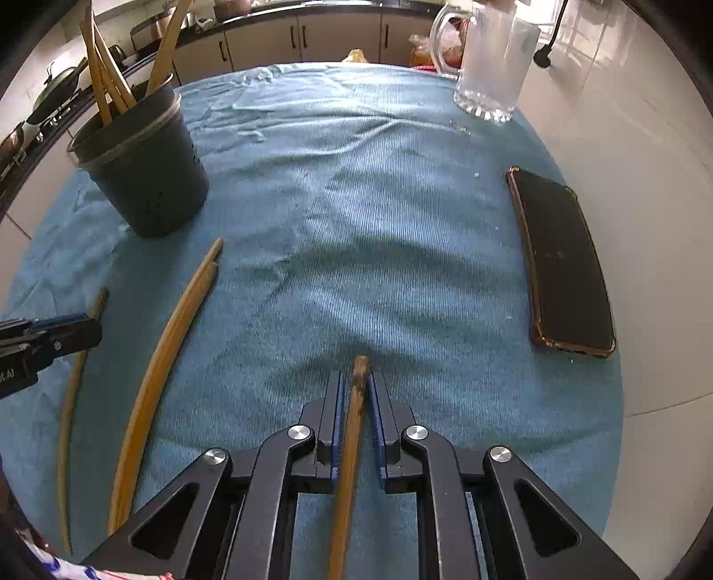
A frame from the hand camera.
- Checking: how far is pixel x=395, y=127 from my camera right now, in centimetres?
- About 21.2 centimetres.
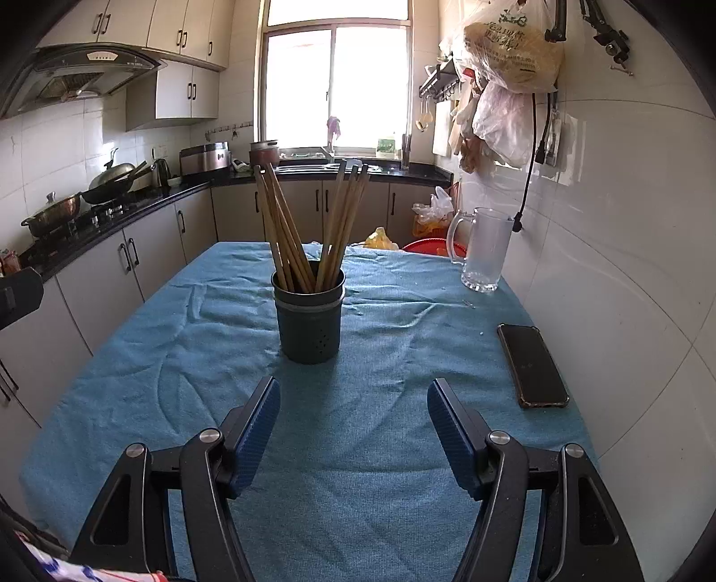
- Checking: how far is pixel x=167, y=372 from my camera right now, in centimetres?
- About 28.7 centimetres.
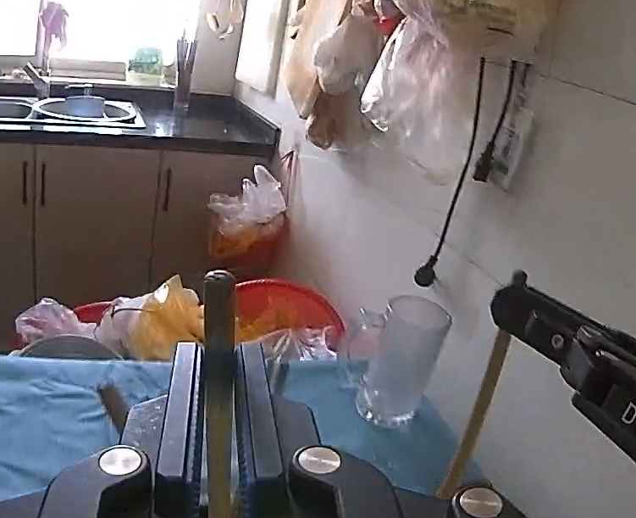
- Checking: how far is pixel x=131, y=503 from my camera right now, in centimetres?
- About 7.3 centimetres.
